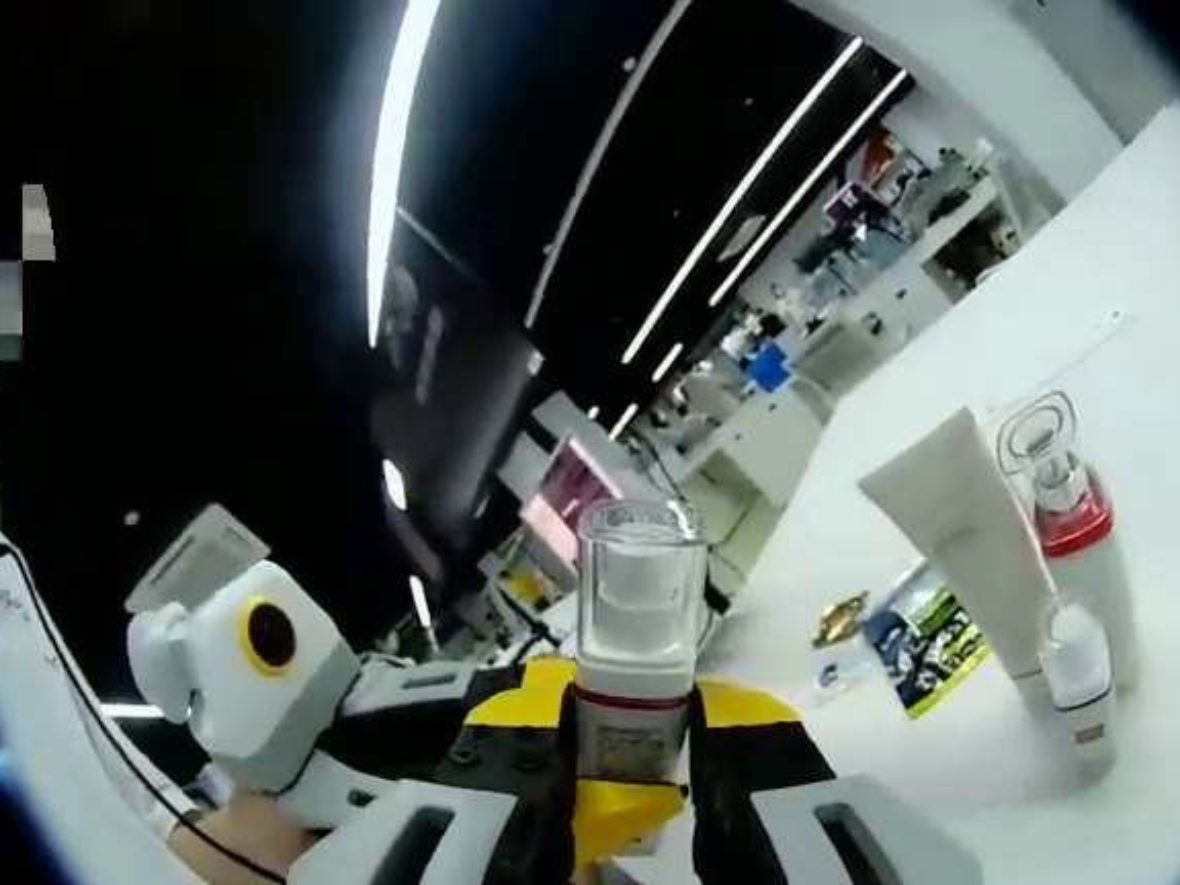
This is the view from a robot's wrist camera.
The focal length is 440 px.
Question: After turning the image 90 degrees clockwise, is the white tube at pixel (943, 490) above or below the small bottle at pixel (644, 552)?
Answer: below

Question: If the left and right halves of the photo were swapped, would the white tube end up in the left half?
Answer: yes

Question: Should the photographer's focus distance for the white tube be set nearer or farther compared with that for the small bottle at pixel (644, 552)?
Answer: farther

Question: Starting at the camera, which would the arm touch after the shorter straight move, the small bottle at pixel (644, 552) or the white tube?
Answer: the small bottle

